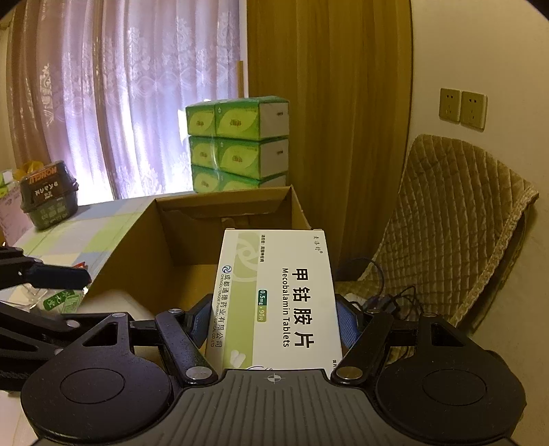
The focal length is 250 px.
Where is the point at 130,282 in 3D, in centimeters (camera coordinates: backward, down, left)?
(-26.2, 5.2, 16.6)

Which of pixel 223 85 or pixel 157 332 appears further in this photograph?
pixel 223 85

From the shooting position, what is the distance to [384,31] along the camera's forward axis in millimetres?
512

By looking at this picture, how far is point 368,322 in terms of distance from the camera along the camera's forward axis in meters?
0.092

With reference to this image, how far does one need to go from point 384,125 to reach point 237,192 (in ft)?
1.883

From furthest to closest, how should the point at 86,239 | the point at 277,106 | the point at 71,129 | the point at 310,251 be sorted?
the point at 71,129
the point at 86,239
the point at 277,106
the point at 310,251

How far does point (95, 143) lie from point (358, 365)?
5.669 ft

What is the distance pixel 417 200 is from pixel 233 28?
1287 millimetres

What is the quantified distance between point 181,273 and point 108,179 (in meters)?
1.378

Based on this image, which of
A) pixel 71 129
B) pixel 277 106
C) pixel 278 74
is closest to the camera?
pixel 277 106

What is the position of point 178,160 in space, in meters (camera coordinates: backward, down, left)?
(-1.462, -0.474, 0.584)

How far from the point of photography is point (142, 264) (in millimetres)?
298

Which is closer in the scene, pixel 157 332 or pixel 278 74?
pixel 157 332

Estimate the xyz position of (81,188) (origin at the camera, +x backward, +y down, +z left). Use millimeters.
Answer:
(-1361, -335, 1298)

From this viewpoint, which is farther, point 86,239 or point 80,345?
point 86,239

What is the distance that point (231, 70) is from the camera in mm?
1192

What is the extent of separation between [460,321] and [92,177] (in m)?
1.903

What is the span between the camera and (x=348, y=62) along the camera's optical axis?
56.6 centimetres

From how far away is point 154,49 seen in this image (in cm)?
106.3

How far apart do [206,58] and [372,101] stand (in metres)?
1.026

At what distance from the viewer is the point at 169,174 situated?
4.940ft

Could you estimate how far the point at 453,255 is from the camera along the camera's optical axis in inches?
18.80

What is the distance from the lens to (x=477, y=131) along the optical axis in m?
0.417
